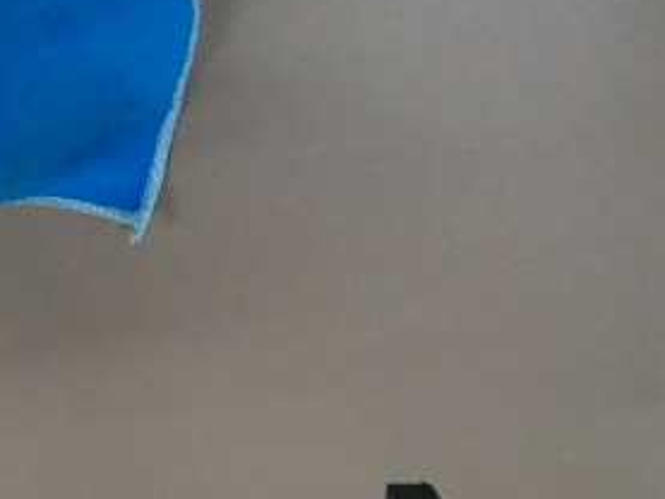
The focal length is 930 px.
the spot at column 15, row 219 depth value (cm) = 43.9
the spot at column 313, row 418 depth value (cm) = 51.6
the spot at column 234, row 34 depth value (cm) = 40.3
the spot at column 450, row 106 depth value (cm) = 43.0
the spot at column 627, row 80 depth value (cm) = 43.1
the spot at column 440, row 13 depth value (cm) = 40.7
